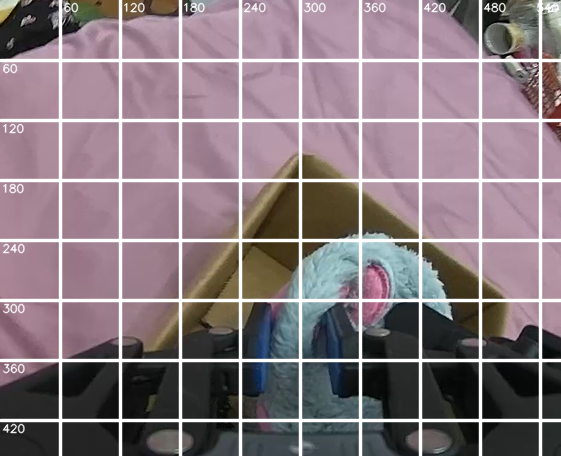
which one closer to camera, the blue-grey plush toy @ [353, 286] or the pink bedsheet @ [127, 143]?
The closer one is the blue-grey plush toy.

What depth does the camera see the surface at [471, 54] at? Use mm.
Depth: 542 millimeters.

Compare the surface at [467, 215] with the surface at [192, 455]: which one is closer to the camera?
The nearer one is the surface at [192, 455].

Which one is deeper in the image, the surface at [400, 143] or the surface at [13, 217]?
The surface at [400, 143] is deeper.

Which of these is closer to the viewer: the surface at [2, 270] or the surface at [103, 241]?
The surface at [2, 270] is closer to the camera.

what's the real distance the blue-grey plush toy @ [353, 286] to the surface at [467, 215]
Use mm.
approx 283 millimeters

